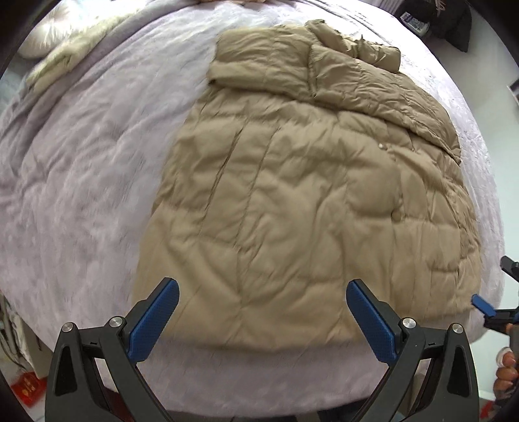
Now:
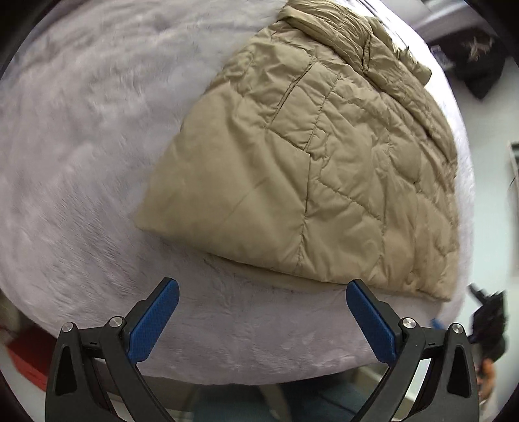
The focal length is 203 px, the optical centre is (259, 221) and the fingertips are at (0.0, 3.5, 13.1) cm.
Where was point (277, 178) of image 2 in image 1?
[209, 282]
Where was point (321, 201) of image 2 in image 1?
[252, 291]
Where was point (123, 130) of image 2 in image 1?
[112, 253]
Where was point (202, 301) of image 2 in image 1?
[188, 364]
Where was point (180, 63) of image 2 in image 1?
[133, 179]
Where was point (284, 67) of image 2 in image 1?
[207, 158]
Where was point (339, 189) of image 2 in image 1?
[272, 273]
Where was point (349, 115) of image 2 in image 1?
[287, 176]
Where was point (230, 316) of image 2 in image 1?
[210, 373]
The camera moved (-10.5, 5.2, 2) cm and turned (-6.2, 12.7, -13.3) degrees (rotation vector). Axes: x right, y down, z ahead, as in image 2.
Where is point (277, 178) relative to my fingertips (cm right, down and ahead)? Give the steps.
Match in image 1: (209, 282)
Lens distortion: small
Without the rotation = (209, 282) rotated by (6.2, -12.7, 13.3) degrees = (148, 244)
Parallax in x = 148 − 277 = -129 px
Pixels from centre = 148 − 259 = -111 px
Depth = (focal length × move right − pixels from centre × move ahead) ÷ parallax = (203 × (-10.5) − (-111) × 2) ÷ (-129) = (-2131.5 − (-222)) ÷ (-129) = -1909.5 ÷ (-129) = 14.8 cm
Right of the camera = (x − centre x) × depth ÷ focal length = (277 − 259) × 14.8 ÷ 203 = 1.3 cm
Down from the camera = (y − centre y) × depth ÷ focal length = (178 − 221) × 14.8 ÷ 203 = -3.1 cm
Offset = (right, down, depth) − fingertips = (1.3, -3.1, 14.8) − (0.0, 3.5, 13.1) = (1.3, -6.6, 1.7) cm
Between the fingers? no
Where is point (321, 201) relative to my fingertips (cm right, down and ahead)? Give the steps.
Match in image 1: (252, 291)
Lens distortion: small
Without the rotation = (252, 291) rotated by (6.2, -12.7, 13.3) degrees = (193, 261)
Parallax in x = 193 − 321 = -128 px
Pixels from centre = 193 − 259 = -66 px
Depth = (focal length × move right − pixels from centre × move ahead) ÷ parallax = (203 × (-10.5) − (-66) × 2) ÷ (-128) = (-2131.5 − (-132)) ÷ (-128) = -1999.5 ÷ (-128) = 15.6 cm
Right of the camera = (x − centre x) × depth ÷ focal length = (321 − 259) × 15.6 ÷ 203 = 4.8 cm
Down from the camera = (y − centre y) × depth ÷ focal length = (201 − 221) × 15.6 ÷ 203 = -1.5 cm
Offset = (right, down, depth) − fingertips = (4.8, -1.5, 15.6) − (0.0, 3.5, 13.1) = (4.8, -5.0, 2.5) cm
Between the fingers? no
